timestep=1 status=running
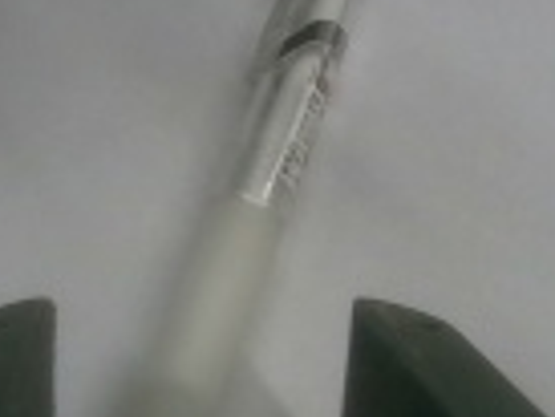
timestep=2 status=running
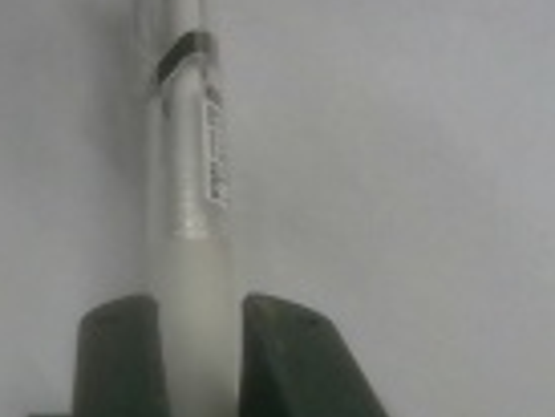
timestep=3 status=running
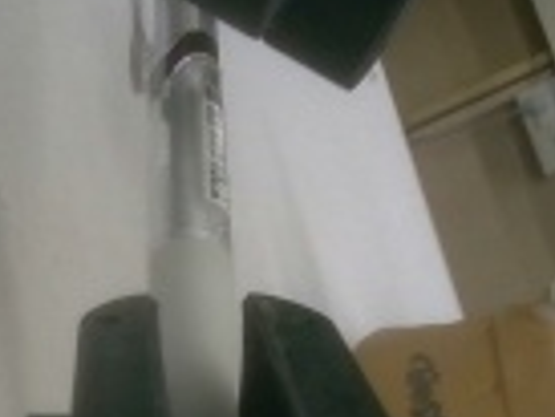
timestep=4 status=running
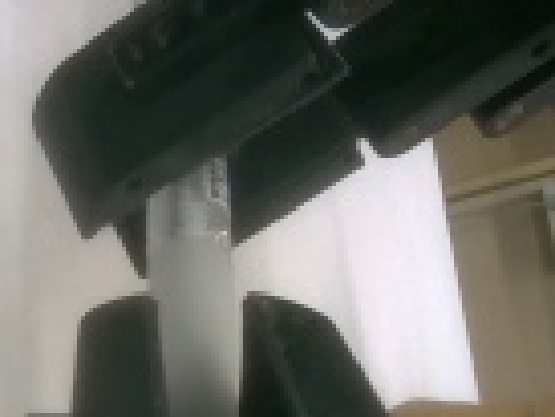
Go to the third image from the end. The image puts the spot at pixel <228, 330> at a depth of 9 centimeters.
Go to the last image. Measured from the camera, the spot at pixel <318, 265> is 34 centimeters away.
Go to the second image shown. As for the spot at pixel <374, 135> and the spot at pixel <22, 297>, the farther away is the spot at pixel <374, 135>.
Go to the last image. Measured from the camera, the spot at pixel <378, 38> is 15 centimeters away.
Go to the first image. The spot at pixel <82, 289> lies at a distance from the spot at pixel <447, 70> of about 8 centimeters.
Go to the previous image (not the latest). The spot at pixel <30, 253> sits 20 centimeters from the camera.
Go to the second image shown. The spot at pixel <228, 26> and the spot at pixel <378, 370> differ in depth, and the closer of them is the spot at pixel <378, 370>.
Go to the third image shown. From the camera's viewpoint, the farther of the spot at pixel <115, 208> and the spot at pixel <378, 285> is the spot at pixel <378, 285>.
